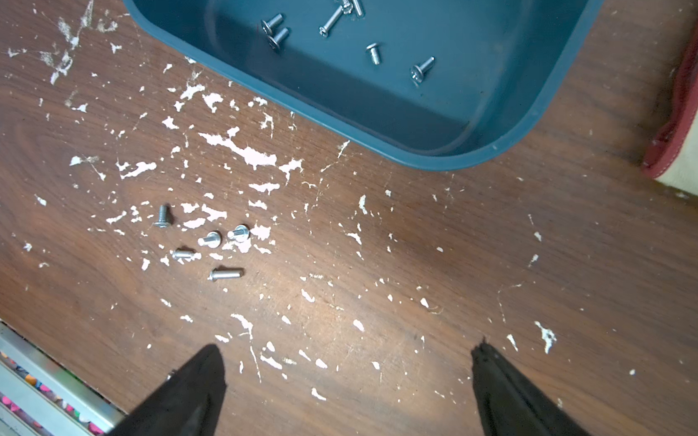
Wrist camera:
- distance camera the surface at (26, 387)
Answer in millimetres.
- The surface at (26, 387) sits about 247 millimetres away.
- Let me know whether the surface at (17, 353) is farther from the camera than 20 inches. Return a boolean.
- False
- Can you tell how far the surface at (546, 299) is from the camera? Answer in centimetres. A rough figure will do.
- Close to 18 centimetres.
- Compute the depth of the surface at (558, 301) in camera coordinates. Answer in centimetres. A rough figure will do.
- 18 centimetres from the camera.
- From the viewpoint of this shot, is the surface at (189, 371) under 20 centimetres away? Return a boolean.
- True
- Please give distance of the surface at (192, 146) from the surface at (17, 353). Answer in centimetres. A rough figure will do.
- ~24 centimetres
